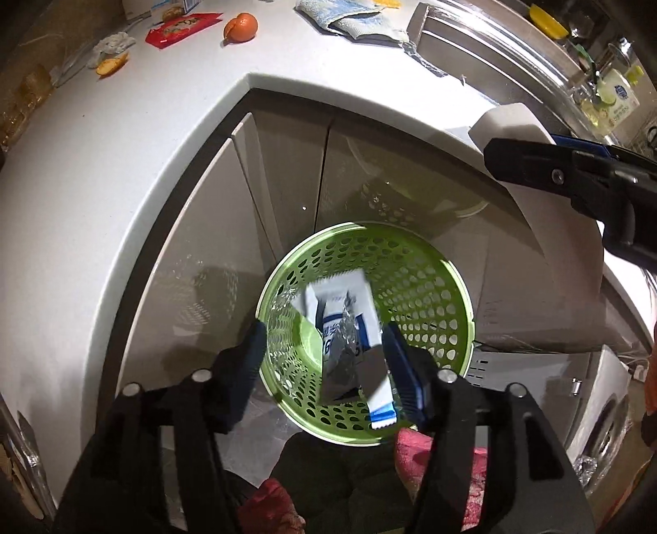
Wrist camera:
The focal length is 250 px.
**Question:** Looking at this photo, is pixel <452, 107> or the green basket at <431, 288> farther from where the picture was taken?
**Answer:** Farther: the green basket at <431, 288>

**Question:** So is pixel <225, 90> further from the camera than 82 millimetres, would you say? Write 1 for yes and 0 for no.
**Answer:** 1

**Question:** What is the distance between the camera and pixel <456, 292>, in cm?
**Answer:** Roughly 29.3 centimetres from the viewpoint.

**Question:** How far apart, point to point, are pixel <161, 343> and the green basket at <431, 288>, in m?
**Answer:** My estimate is 0.345 metres.

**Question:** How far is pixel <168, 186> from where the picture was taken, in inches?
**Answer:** I'd say 5.3 inches.

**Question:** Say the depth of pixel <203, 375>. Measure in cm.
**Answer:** Pixel <203, 375> sits about 7.7 centimetres away.

